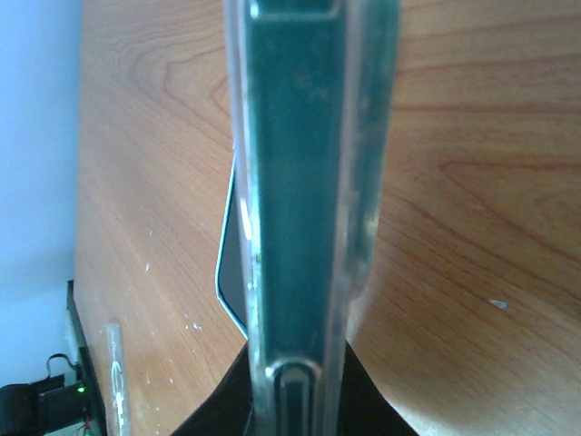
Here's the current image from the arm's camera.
So how far away from us is pixel column 149, row 66 in this picture (metres)?
0.327
Which is at a greater distance from the camera, pixel column 384, row 386 or pixel column 481, row 334?
pixel column 384, row 386
From this vantage point, how far off is pixel column 473, row 330 (metres)?
0.108
Checking: how far is pixel column 112, row 59 from my camera right now (metres)?
0.431
Which one is closer to the lens, pixel column 171, row 374 or pixel column 557, row 90, in this image?
pixel column 557, row 90
How long would a straight line from pixel column 473, row 330 to pixel column 149, row 66 be (metres)?
0.336
